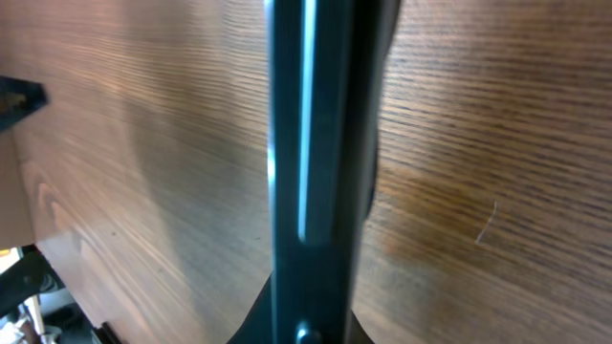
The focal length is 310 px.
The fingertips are 6 cm off the table.
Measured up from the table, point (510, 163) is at 0 cm.
